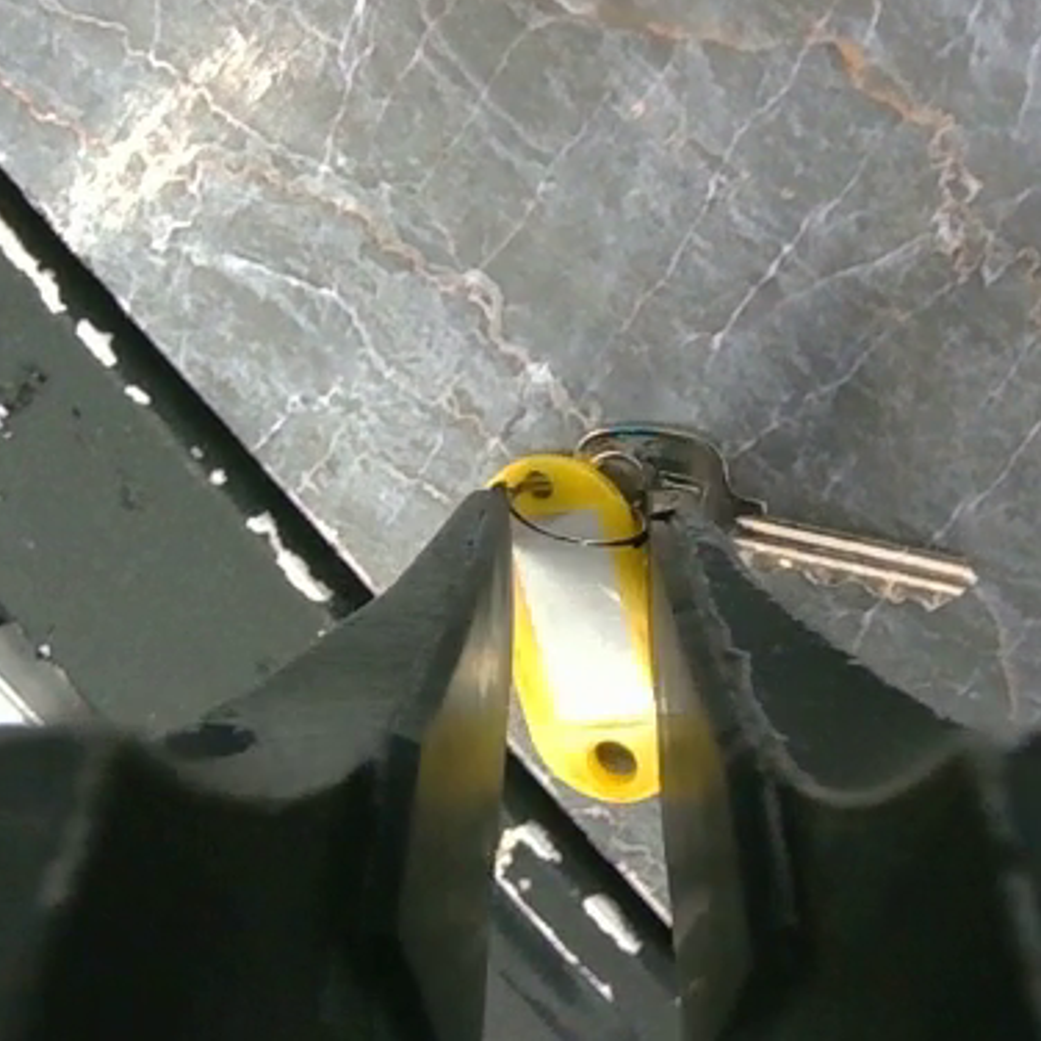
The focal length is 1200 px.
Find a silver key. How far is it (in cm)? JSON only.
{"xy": [668, 466], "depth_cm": 15.3}
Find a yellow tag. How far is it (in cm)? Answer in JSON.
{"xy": [585, 668], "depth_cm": 13.9}
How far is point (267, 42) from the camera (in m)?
0.15
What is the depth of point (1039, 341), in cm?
14.6
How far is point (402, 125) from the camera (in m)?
0.15
